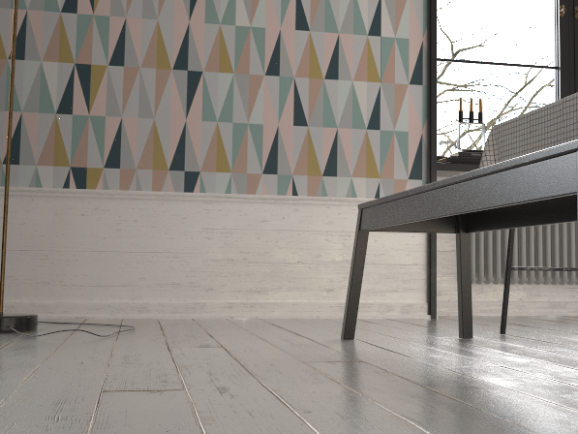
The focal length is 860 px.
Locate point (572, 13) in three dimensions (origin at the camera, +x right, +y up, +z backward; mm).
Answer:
(1616, 1161, -4769)

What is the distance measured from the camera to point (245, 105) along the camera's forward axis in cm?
422

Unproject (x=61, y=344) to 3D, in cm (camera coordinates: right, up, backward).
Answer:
(-70, -39, -268)

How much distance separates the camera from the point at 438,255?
4.64 meters

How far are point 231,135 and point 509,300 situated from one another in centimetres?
180

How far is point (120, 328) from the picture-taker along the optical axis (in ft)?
11.0

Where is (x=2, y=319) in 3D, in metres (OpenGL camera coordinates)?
(-1.00, -0.36, -3.08)

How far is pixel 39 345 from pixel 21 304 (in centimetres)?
139

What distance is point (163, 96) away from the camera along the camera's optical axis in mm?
4150

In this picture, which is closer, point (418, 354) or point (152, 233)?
point (418, 354)

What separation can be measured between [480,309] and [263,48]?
182cm

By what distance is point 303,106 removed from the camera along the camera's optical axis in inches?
168

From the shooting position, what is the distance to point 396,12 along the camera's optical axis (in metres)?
4.38

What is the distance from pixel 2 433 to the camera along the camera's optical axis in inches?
48.0

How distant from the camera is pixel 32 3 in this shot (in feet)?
13.4

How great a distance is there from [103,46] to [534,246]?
8.27ft

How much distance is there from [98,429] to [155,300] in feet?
9.38

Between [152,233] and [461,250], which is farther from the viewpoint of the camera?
[152,233]

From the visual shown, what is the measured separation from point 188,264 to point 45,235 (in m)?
0.66

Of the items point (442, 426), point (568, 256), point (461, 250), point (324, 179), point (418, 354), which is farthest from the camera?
point (568, 256)

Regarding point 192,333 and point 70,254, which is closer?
point 192,333

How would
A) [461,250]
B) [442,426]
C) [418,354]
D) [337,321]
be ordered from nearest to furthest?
[442,426], [418,354], [461,250], [337,321]

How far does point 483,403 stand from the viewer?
1500mm
